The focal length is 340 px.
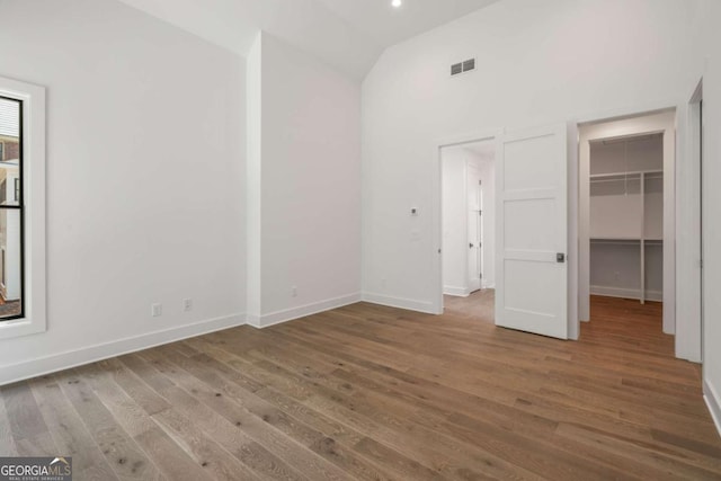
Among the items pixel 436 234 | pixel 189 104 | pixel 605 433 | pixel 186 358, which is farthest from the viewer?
pixel 436 234

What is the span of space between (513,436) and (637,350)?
2351 mm

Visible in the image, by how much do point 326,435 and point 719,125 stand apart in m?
3.10

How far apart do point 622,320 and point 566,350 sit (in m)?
1.83

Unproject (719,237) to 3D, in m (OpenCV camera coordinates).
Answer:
(2.24, -0.02, 2.11)

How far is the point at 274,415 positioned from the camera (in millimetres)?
2291

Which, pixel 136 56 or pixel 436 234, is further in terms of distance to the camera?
pixel 436 234

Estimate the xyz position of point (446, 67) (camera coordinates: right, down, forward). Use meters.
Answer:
(1.23, -2.48, 4.82)

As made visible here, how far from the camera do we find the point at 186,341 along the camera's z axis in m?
3.77

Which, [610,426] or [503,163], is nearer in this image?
[610,426]

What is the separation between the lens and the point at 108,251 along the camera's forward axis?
131 inches

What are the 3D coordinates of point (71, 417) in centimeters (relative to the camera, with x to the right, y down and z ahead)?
(-194, 119, 227)

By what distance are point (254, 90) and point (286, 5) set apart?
1.09 m

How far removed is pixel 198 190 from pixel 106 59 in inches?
58.5

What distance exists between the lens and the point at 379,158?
5.62 meters

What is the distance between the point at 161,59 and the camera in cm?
366

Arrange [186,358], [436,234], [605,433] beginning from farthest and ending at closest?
[436,234]
[186,358]
[605,433]

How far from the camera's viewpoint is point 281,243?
4562 millimetres

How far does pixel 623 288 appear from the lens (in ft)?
20.2

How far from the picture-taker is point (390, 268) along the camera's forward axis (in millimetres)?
5492

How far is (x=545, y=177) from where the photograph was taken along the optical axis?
3.89m

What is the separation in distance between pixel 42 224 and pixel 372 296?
166 inches

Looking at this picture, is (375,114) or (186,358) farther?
(375,114)
